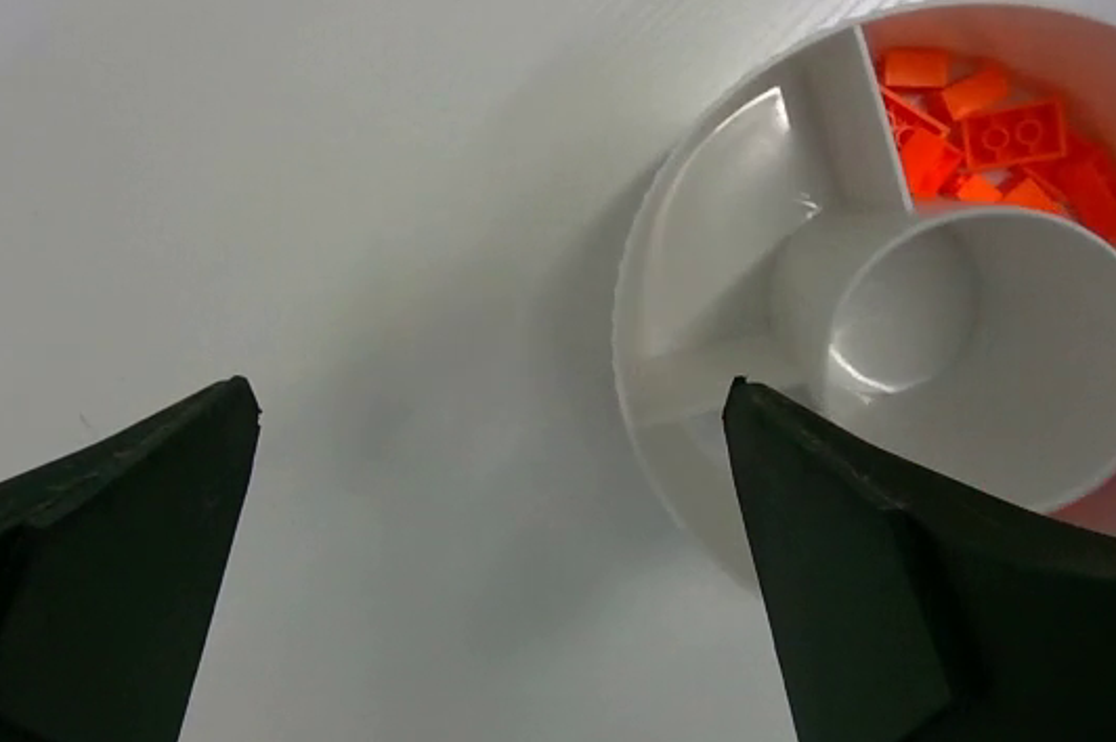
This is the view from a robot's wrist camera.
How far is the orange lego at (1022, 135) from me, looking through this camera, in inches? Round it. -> 9 in.
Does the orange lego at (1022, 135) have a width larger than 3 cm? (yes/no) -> No.
